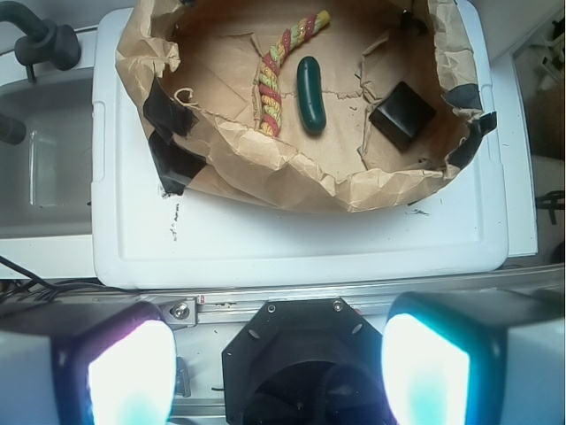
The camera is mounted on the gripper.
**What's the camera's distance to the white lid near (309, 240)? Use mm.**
About 275 mm

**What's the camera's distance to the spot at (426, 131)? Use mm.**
About 256 mm

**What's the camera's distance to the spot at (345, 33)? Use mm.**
About 279 mm

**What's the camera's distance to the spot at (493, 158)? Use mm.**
About 278 mm

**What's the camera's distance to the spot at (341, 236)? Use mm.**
About 275 mm

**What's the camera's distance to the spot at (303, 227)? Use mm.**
About 276 mm

